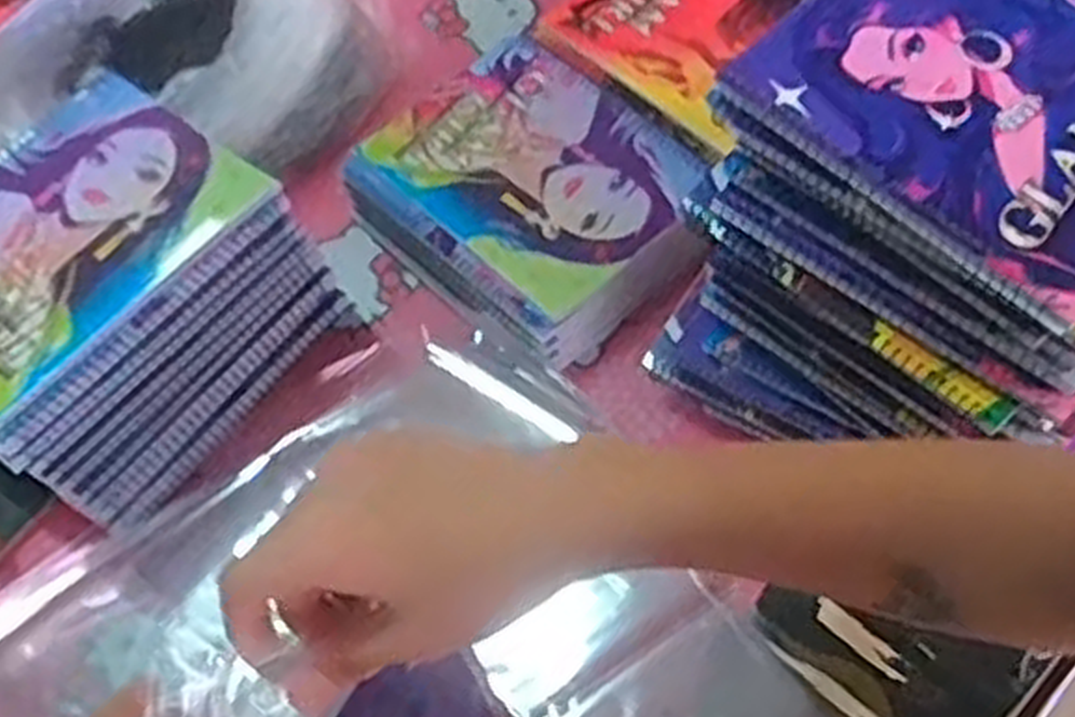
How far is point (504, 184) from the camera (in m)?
0.718
